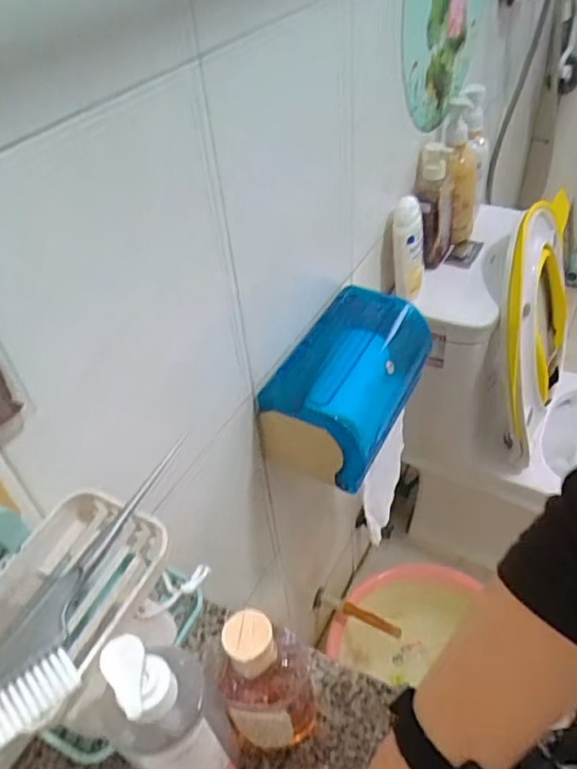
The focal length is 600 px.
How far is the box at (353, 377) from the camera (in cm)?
74.0
